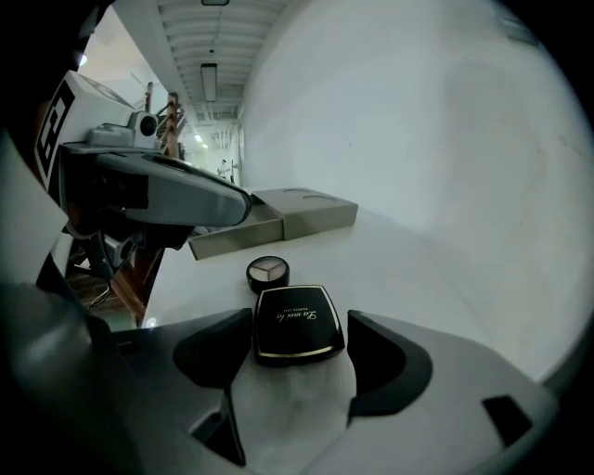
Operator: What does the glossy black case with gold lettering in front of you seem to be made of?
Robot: It seems to be made of shiny plastic.
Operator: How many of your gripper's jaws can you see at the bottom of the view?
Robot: Two jaws
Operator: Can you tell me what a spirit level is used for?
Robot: A spirit level is used to check whether a surface is perfectly horizontal or vertical.
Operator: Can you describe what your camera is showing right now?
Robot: My gripper's jaws are at a black square case with gold lettering on a white surface, with a small round case and a grey box behind it and another robot arm to the left.
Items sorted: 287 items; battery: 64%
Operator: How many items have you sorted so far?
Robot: 287 items
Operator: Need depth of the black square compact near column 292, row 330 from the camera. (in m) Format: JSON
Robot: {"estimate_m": 0.097}
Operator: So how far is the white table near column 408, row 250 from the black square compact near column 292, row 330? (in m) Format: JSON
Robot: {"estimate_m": 0.264}
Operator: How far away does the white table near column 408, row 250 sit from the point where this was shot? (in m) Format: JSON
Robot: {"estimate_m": 0.230}
